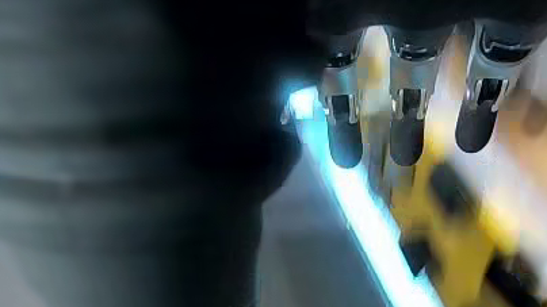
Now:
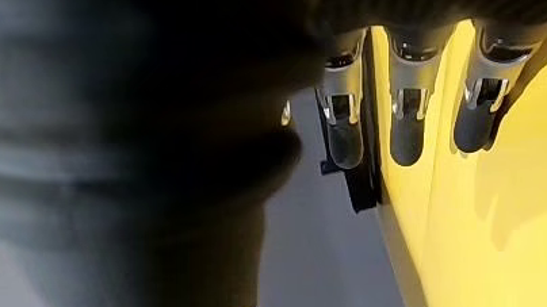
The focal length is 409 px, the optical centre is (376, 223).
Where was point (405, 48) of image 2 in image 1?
on the gripper
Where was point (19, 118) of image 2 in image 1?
on the gripper
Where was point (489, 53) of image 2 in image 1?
on the gripper
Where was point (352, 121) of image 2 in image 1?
on the gripper
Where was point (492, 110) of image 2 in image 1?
on the gripper
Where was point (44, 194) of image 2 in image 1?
on the gripper
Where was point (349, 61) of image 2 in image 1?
on the gripper
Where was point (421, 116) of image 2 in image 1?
on the gripper
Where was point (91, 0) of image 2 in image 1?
on the gripper
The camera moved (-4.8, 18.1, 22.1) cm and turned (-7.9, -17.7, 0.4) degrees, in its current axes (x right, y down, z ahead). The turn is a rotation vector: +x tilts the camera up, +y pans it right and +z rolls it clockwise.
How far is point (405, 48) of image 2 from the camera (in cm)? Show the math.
In image 1: it moves with the camera, so can't triangulate
Estimated depth: about 12.7 cm
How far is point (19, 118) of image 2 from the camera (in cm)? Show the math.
In image 1: it moves with the camera, so can't triangulate
Estimated depth: about 4.9 cm
